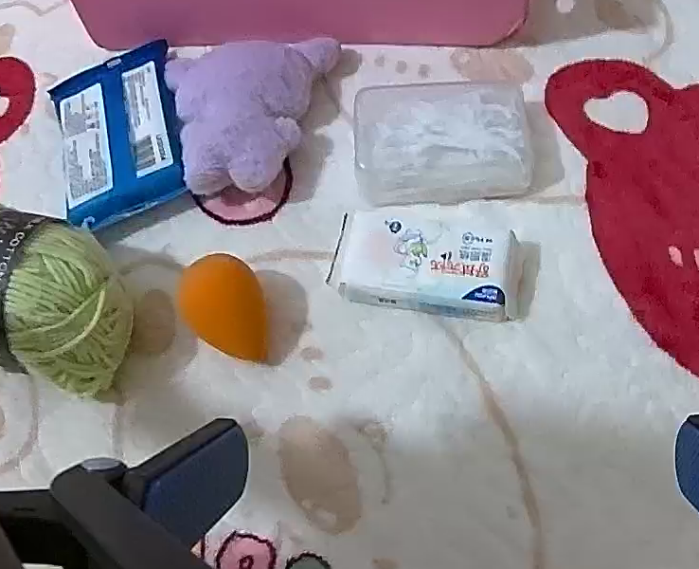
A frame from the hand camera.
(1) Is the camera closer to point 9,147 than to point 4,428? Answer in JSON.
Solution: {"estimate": false}
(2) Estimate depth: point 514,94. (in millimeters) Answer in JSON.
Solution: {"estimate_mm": 355}
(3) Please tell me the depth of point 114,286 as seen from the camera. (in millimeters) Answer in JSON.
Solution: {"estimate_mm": 315}
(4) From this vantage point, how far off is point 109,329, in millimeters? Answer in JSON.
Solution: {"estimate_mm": 310}
